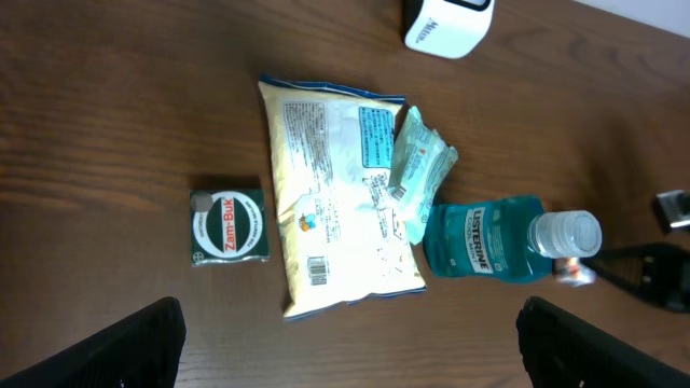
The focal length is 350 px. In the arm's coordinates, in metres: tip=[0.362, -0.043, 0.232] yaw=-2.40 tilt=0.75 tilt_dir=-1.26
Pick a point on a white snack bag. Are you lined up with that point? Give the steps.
White snack bag: pixel (346, 247)
Spot straight below the gripper: (249, 282)
Gap right in the image ≈ 0.074 m
Gap up in the image ≈ 0.032 m
Image right, in the arm's axes = (cos(yaw), sin(yaw)) = (cos(-2.40), sin(-2.40)) = (-0.737, -0.675)
Image up, in the arm's axes = (-sin(yaw), cos(yaw)) = (0.675, -0.737)
Move = gap right × image right + gap up × image up = 0.074 × (-0.737, -0.675) + 0.032 × (0.675, -0.737) = (-0.033, -0.074) m
Target = tip + move = (0.362, -0.043) + (-0.033, -0.074) = (0.329, -0.117) m
Length of the move = √((-0.033)² + (-0.074)²) = 0.081 m
Lined up (within 0.02 m)? 0.081 ≥ 0.02, so no
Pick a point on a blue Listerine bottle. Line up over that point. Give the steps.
Blue Listerine bottle: pixel (497, 238)
Spot straight below the gripper: (249, 282)
Gap right in the image ≈ 0.184 m
Gap up in the image ≈ 0.040 m
Image right, in the arm's axes = (cos(yaw), sin(yaw)) = (cos(-2.40), sin(-2.40)) = (-0.737, -0.675)
Image up, in the arm's axes = (-sin(yaw), cos(yaw)) = (0.675, -0.737)
Move = gap right × image right + gap up × image up = 0.184 × (-0.737, -0.675) + 0.040 × (0.675, -0.737) = (-0.109, -0.154) m
Target = tip + move = (0.362, -0.043) + (-0.109, -0.154) = (0.253, -0.197) m
Length of the move = √((-0.109)² + (-0.154)²) = 0.189 m
Lined up before the move (within 0.02 m)? 0.189 ≥ 0.02, so no
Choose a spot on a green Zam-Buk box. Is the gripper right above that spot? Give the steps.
Green Zam-Buk box: pixel (229, 210)
Spot straight below the gripper: (249, 282)
Gap right in the image ≈ -0.024 m
Gap up in the image ≈ 0.060 m
Image right, in the arm's axes = (cos(yaw), sin(yaw)) = (cos(-2.40), sin(-2.40)) = (-0.737, -0.675)
Image up, in the arm's axes = (-sin(yaw), cos(yaw)) = (0.675, -0.737)
Move = gap right × image right + gap up × image up = -0.024 × (-0.737, -0.675) + 0.060 × (0.675, -0.737) = (0.058, -0.028) m
Target = tip + move = (0.362, -0.043) + (0.058, -0.028) = (0.420, -0.071) m
Length of the move = √(0.058² + (-0.028)²) = 0.064 m
Lined up (within 0.02 m)? 0.064 ≥ 0.02, so no
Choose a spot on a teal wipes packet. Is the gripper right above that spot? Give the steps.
Teal wipes packet: pixel (425, 157)
Spot straight below the gripper: (249, 282)
Gap right in the image ≈ 0.162 m
Gap up in the image ≈ 0.127 m
Image right, in the arm's axes = (cos(yaw), sin(yaw)) = (cos(-2.40), sin(-2.40)) = (-0.737, -0.675)
Image up, in the arm's axes = (-sin(yaw), cos(yaw)) = (0.675, -0.737)
Move = gap right × image right + gap up × image up = 0.162 × (-0.737, -0.675) + 0.127 × (0.675, -0.737) = (-0.034, -0.203) m
Target = tip + move = (0.362, -0.043) + (-0.034, -0.203) = (0.328, -0.246) m
Length of the move = √((-0.034)² + (-0.203)²) = 0.206 m
Lined up (within 0.02 m)? 0.206 ≥ 0.02, so no
